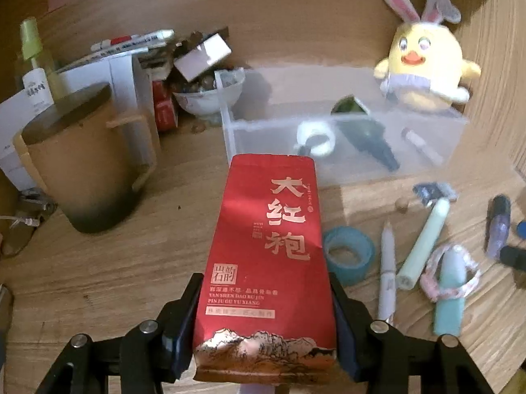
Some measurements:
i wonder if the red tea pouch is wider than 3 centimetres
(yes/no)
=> yes
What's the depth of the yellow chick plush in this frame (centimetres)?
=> approx. 29.4 centimetres
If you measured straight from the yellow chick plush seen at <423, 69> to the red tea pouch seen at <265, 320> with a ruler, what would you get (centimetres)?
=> approx. 43.4 centimetres
